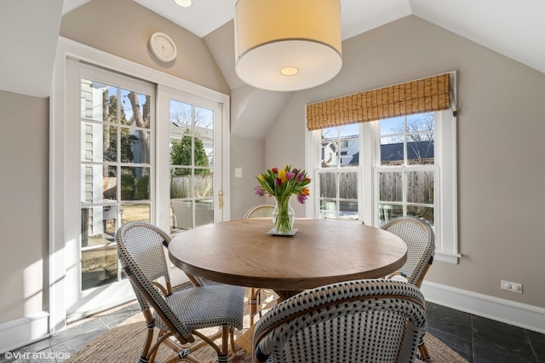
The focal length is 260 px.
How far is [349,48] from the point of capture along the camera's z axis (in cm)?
298

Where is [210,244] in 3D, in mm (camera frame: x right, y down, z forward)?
(-325, 329, 1370)

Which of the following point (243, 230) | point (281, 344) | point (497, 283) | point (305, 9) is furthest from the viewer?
point (497, 283)

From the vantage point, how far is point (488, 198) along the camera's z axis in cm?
221

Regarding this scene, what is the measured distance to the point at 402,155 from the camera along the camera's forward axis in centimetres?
272

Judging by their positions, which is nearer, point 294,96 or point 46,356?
point 46,356

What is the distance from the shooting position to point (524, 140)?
6.72 feet

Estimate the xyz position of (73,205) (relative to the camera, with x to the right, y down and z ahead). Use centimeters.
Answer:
(-164, 20, 215)

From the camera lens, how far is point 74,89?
7.04 ft

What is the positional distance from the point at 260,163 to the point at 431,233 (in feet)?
8.62

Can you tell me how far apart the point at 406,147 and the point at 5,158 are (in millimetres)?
3345

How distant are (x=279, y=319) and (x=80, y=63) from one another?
261 cm

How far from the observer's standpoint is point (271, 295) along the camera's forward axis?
259 centimetres

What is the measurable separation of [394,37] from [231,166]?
91.2 inches

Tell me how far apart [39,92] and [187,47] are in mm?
1516

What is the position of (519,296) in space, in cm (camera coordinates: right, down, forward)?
(197, 92, 208)

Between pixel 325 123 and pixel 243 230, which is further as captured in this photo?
pixel 325 123

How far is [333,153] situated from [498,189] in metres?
1.61

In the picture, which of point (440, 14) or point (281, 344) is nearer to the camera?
point (281, 344)

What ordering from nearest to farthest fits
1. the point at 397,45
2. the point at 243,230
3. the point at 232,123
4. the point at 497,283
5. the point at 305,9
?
the point at 305,9
the point at 243,230
the point at 497,283
the point at 397,45
the point at 232,123

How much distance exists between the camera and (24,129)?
1855 millimetres

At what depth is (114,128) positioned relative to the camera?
2420mm

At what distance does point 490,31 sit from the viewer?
6.41 feet
